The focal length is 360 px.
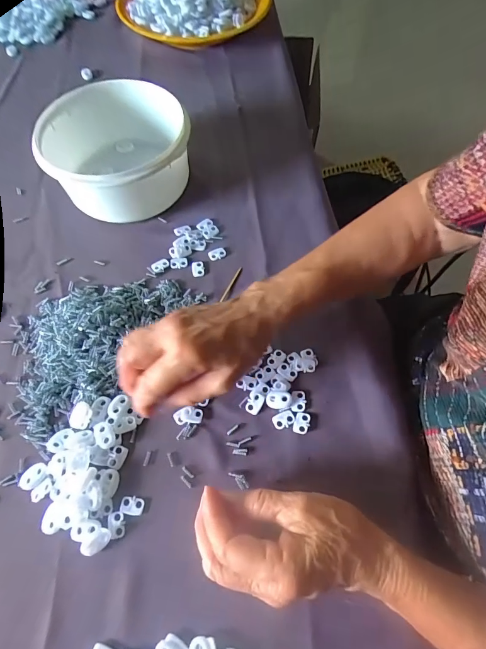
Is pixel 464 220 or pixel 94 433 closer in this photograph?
pixel 464 220

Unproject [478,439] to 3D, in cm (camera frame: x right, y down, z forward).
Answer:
(15.7, 7.7, 24.2)

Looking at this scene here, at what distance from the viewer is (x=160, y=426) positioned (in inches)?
12.40

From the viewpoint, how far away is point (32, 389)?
1.070 feet

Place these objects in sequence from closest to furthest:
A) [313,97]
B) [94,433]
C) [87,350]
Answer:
[94,433], [87,350], [313,97]

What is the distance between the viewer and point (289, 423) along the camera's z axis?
0.318 m

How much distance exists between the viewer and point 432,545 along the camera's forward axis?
0.890 feet

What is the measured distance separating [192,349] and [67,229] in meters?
0.261

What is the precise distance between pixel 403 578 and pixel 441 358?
0.167 meters

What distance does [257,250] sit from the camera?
1.319 ft

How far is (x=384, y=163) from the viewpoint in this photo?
2.788 ft

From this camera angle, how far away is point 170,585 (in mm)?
268

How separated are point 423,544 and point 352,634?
0.263ft

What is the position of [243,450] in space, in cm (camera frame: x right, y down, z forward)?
(0.1, 10.7, 30.8)

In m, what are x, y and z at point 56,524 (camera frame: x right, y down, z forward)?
(-0.144, 0.154, 0.281)

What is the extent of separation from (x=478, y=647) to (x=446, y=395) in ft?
0.507

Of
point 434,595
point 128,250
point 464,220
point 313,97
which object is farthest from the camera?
point 313,97

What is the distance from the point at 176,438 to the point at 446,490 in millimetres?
217

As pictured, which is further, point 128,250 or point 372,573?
point 128,250

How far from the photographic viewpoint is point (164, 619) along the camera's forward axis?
0.257 meters

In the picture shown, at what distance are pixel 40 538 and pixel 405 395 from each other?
32.4cm

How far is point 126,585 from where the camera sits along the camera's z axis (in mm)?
268

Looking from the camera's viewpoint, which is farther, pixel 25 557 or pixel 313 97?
pixel 313 97
